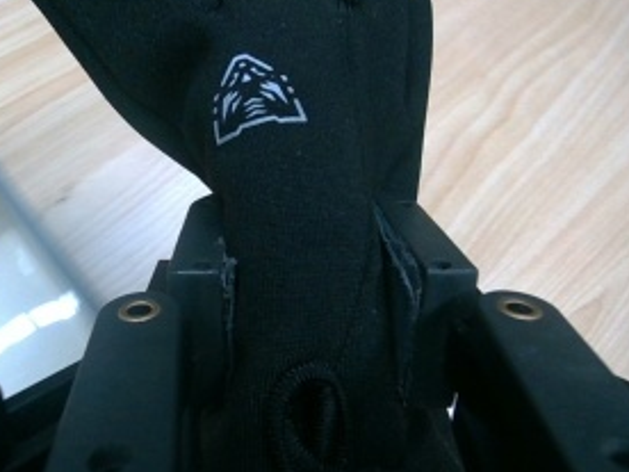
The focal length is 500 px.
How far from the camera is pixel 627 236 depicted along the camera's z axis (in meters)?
0.308

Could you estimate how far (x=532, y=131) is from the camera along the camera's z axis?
1.083 feet

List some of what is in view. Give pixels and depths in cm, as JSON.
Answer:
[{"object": "black glove", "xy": [286, 137], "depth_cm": 8.8}]

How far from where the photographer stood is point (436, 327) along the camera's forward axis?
8.2 centimetres

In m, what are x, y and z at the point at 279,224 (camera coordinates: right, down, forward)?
(-0.006, -0.002, 0.085)

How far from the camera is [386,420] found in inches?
3.33

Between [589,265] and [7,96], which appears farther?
[589,265]

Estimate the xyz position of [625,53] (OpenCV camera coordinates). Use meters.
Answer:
(0.224, -0.132, 0.381)

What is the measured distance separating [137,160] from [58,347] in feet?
0.351

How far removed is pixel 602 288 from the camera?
0.289 m

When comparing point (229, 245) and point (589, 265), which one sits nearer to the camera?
point (229, 245)

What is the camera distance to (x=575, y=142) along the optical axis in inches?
13.08

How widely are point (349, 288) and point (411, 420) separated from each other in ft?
0.083

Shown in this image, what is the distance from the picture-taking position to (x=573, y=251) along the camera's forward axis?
295mm

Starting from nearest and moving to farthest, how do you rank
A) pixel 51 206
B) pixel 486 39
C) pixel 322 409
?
pixel 322 409 → pixel 51 206 → pixel 486 39

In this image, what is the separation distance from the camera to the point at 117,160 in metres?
0.262

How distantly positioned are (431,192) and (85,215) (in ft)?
0.630

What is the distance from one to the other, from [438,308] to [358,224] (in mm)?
20
